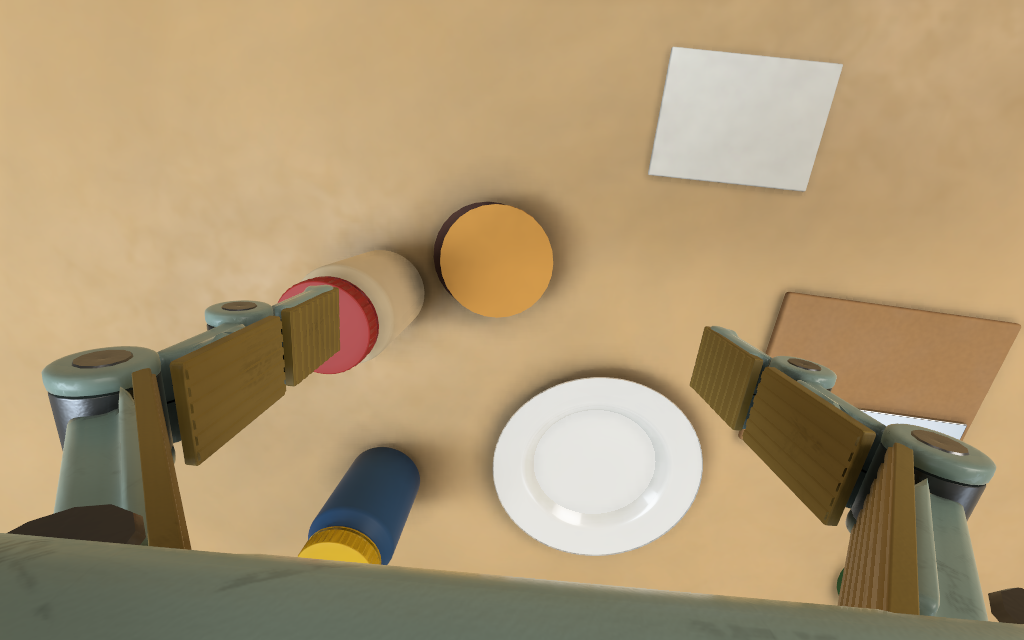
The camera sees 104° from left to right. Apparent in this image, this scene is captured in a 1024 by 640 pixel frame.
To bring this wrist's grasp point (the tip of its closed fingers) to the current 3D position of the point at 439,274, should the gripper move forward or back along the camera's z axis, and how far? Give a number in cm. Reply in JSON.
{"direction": "forward", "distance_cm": 17.8}

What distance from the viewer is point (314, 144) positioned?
0.367 m

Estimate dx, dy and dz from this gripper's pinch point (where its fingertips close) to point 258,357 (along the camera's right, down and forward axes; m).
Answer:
(-0.090, 0.004, -0.063)

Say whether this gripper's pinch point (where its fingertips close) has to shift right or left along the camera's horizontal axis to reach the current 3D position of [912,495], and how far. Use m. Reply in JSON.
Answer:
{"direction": "right", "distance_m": 0.080}

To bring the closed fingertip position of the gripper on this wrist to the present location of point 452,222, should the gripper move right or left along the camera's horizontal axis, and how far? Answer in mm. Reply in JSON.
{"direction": "left", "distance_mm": 57}

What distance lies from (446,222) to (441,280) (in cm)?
5.3

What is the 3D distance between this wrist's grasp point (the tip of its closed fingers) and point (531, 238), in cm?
16.9

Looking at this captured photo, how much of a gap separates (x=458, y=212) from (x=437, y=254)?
4.3 cm

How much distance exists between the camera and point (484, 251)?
35.4cm

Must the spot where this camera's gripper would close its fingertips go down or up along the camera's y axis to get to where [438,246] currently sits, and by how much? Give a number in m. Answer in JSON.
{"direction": "up", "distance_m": 0.076}

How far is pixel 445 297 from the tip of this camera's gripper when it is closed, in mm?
217

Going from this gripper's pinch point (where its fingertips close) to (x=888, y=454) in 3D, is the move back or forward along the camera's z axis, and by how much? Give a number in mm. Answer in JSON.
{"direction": "back", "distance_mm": 97}

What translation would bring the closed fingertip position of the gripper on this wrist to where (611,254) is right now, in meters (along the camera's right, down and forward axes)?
(0.090, -0.071, 0.183)

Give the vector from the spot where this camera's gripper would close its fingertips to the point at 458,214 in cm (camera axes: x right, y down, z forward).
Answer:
(-5.2, -10.3, 16.2)

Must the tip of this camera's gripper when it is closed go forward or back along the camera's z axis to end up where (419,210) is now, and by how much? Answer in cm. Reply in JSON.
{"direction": "forward", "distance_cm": 18.0}

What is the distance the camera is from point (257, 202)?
384mm

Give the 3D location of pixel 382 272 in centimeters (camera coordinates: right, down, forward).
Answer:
(-10.3, -3.8, 32.1)

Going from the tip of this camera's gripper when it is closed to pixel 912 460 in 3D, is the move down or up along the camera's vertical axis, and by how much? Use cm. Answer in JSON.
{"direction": "down", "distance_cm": 2.5}

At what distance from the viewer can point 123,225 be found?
1.301 ft
